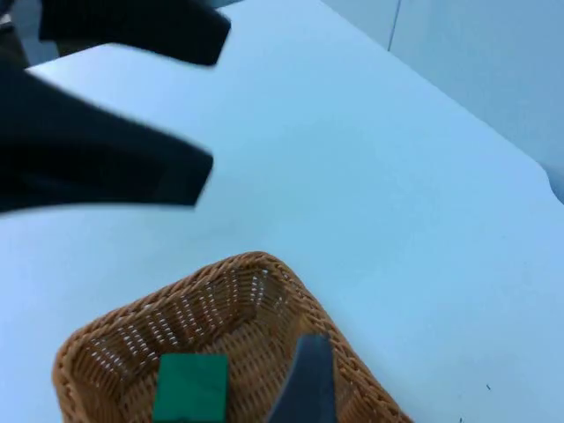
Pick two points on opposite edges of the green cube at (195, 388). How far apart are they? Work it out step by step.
Actual span ≈ 4.8 cm
Endpoints: (157, 388), (226, 388)
Span in the image = 226 - 157 = 69 px
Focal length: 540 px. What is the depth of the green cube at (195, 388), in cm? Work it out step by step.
Distance = focal length × actual span / span in the image = 540 × 4.8 / 69 = 37.6 cm
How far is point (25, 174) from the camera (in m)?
0.14
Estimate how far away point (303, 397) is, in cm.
8.9
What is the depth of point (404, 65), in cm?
73.9
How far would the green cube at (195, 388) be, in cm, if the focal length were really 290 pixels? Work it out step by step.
Distance = focal length × actual span / span in the image = 290 × 4.8 / 69 = 20.2 cm
